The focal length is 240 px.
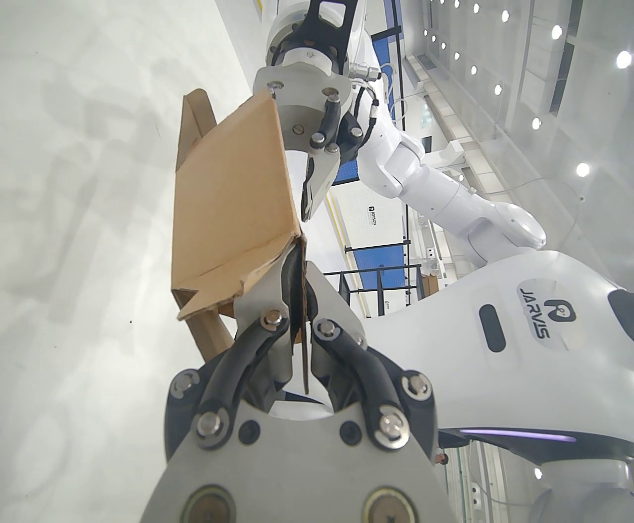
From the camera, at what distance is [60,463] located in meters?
0.170

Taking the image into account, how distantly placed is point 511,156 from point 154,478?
5.973 meters

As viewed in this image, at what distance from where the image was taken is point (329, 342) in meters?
0.082

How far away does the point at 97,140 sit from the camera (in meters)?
0.228

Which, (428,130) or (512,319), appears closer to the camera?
(512,319)

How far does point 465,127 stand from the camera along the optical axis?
495.4cm

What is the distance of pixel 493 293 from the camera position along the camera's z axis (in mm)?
336

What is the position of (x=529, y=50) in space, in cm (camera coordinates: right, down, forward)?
(350.7, -332.6, 318.2)

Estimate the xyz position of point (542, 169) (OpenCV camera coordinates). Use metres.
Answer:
(3.935, -1.584, 3.600)

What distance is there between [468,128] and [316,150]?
21.702ft

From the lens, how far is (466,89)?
4.821 metres

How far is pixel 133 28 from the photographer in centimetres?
26.4

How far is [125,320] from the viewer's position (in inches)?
9.61

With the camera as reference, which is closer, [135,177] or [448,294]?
[135,177]

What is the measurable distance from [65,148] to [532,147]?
5682 mm

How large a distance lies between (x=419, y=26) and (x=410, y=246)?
508.8 cm

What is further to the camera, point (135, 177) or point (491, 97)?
point (491, 97)
